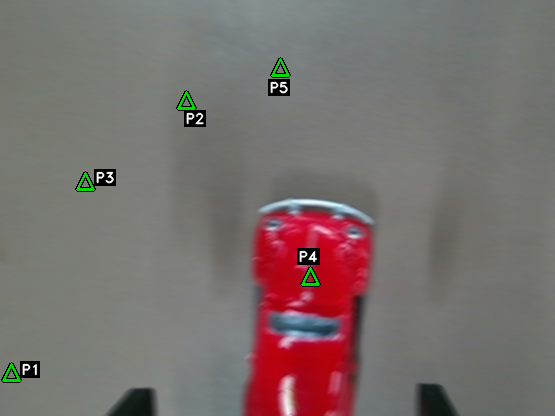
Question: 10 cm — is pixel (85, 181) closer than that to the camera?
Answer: No

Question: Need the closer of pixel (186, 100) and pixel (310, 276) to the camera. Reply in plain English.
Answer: The nearer to the camera, of pixel (186, 100) and pixel (310, 276), is pixel (310, 276).

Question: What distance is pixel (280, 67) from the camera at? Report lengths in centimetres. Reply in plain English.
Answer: The depth of pixel (280, 67) is 17.8 cm.

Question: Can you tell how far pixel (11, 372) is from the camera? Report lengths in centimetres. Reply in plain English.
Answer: The distance from the camera to pixel (11, 372) is 21.4 cm.

